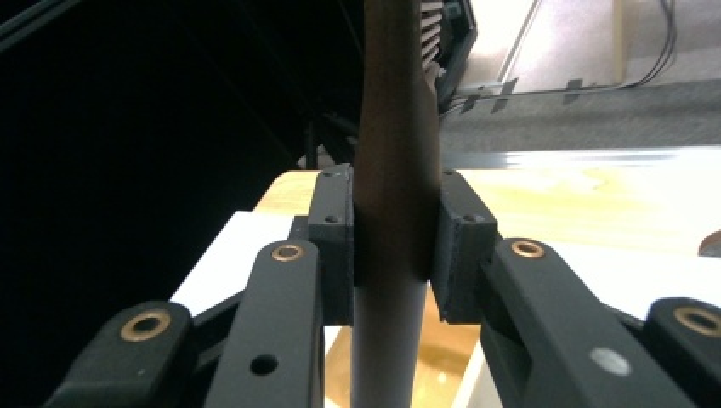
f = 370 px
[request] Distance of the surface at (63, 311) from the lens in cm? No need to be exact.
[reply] 95 cm.
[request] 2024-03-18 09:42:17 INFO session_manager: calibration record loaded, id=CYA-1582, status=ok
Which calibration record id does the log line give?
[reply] The calibration record id is CYA-1582.
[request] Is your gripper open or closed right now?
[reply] My gripper is closed around a long, dark object.
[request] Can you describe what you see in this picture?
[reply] A black two-jaw gripper holds a long, dark, upright object above a light wooden surface with white areas, with a dark area on the left and cables on the floor beyond.
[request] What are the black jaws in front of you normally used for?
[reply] Gripping and holding objects
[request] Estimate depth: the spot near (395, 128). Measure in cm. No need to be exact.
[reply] 8 cm.
